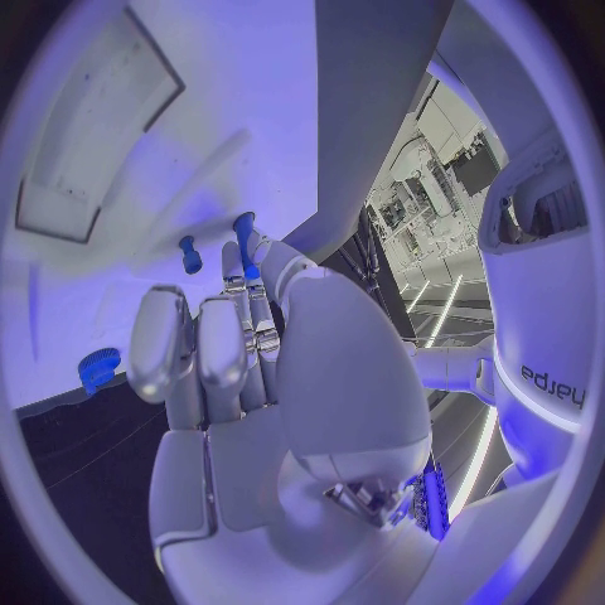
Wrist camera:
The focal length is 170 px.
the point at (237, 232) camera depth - 5.0 inches
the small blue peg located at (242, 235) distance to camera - 4.9 inches
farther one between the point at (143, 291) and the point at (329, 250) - the point at (329, 250)
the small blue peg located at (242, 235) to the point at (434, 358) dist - 18.8 inches
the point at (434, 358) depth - 13.4 inches
